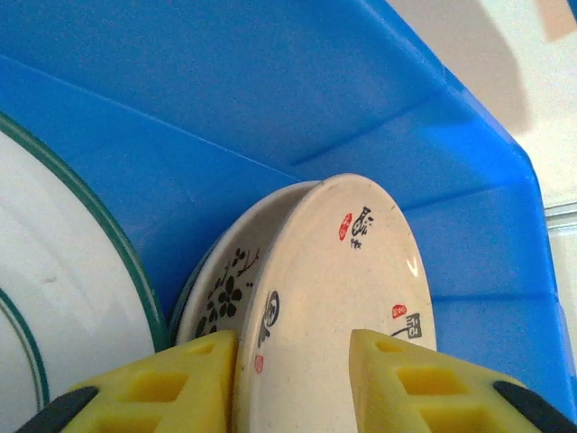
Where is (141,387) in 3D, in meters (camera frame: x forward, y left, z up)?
(0.070, 0.029, -0.034)

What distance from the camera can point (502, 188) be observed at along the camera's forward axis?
0.631 feet

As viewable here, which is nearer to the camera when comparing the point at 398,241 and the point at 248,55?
the point at 248,55

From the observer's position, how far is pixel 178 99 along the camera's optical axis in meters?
0.133

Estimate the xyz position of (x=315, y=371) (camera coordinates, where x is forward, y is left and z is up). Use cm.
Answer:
(12.7, -0.9, -5.6)

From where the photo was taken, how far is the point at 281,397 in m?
0.112

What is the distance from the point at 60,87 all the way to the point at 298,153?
98 mm

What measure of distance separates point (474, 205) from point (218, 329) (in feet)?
0.547

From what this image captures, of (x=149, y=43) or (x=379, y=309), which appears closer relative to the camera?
(x=149, y=43)

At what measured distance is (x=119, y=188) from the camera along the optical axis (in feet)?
0.431

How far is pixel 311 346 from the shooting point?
127 millimetres

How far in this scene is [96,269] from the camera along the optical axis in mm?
93

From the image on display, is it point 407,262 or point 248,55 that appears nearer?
point 248,55

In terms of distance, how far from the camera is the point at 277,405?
109 mm

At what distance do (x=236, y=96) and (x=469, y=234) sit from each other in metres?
0.150

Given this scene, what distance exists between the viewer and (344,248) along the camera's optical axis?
0.143 meters

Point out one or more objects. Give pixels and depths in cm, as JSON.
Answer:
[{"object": "cream plate", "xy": [361, 271], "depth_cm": 15.4}, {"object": "blue bin", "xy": [270, 90], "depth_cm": 12.8}]

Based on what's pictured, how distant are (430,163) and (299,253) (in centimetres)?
9.4
